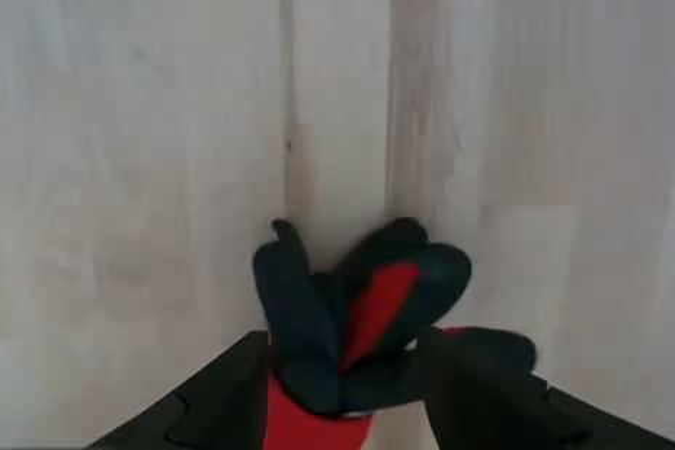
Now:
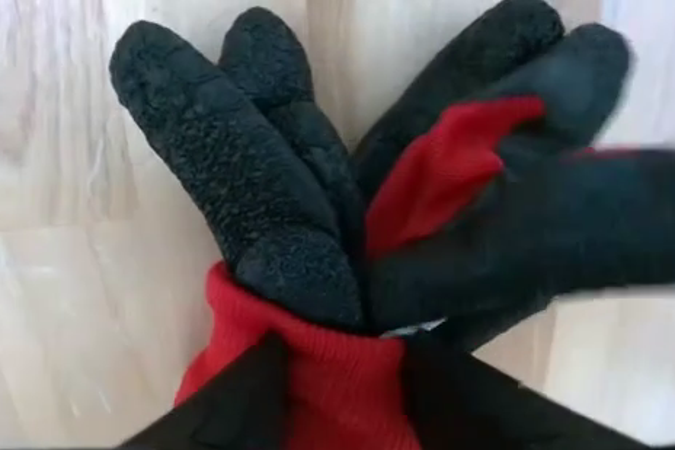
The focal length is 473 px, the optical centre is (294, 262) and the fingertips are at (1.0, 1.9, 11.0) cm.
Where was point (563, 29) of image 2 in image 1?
[428, 240]
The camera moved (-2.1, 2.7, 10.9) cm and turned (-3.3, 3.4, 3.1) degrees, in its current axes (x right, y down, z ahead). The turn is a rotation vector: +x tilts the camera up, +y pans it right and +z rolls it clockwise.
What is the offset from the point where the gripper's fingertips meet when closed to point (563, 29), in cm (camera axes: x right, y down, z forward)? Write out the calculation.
In image 1: (428, 240)
Lens distortion: small
Without the rotation = (428, 240) rotated by (3.3, -3.4, -3.1) degrees = (397, 207)
Shift in y = 207 - 29 = 178 px
Pixels from centre = 207 - 262 = -55 px
Depth = (focal length * move down - pixels from centre * move ahead) / shift = (473 * 2.7 - (-55) * 10.9) / 178 = (1277.1 - (-599.5)) / 178 = 1876.6 / 178 = 10.5 cm
Right of the camera = (x - centre x) * depth / focal length = (563 - 294) * 10.5 / 473 = 6.0 cm
Down from the camera = (y - centre y) * depth / focal length = (29 - 262) * 10.5 / 473 = -5.2 cm
Offset = (right, down, depth) - fingertips = (6.0, -5.2, 10.5) - (1.0, 1.9, 11.0) = (5.0, -7.1, -0.5) cm
Between the fingers? no
